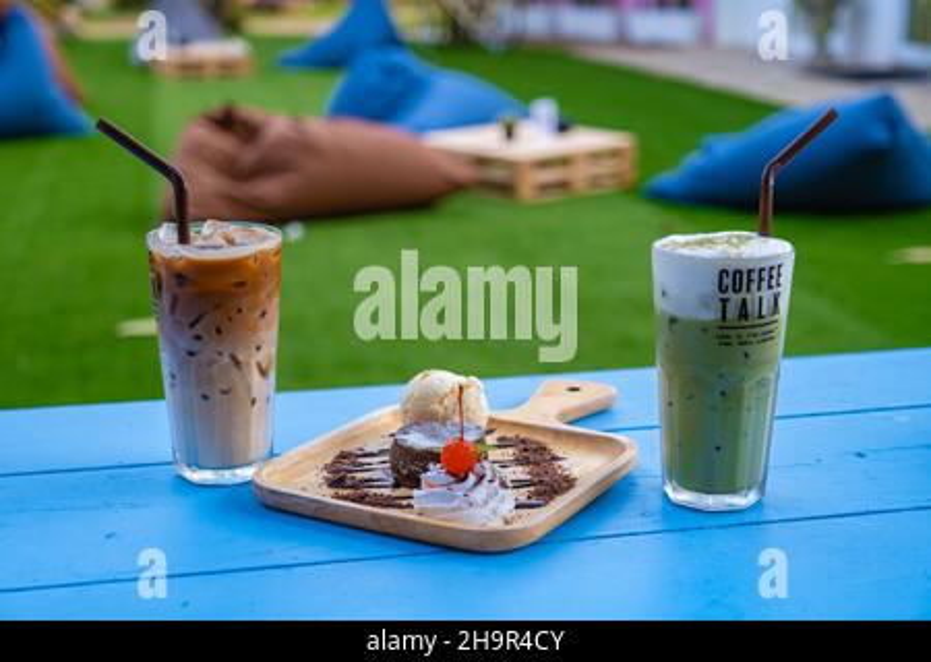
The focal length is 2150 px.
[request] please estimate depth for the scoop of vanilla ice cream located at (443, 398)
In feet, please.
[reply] approximately 4.2 feet
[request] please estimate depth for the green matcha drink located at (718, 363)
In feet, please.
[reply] approximately 3.9 feet
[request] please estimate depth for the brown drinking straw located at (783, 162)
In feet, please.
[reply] approximately 3.9 feet
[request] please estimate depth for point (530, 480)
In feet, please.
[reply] approximately 4.0 feet
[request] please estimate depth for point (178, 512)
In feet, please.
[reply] approximately 4.0 feet
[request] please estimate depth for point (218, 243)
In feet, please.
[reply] approximately 4.0 feet
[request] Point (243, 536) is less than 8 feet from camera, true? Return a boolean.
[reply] true
